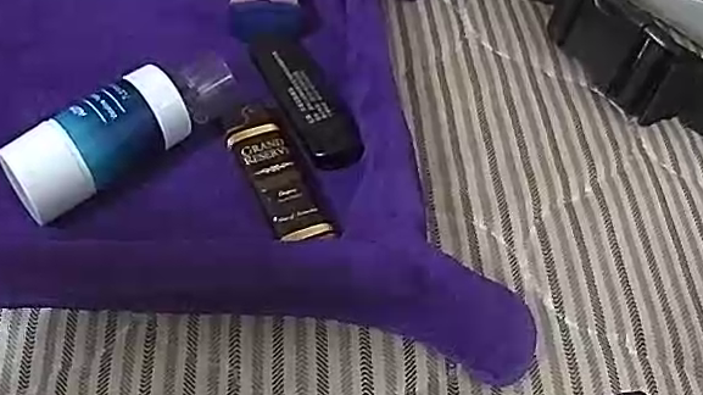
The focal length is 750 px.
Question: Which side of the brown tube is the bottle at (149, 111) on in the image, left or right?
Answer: Left

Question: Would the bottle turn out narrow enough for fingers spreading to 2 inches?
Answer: Yes

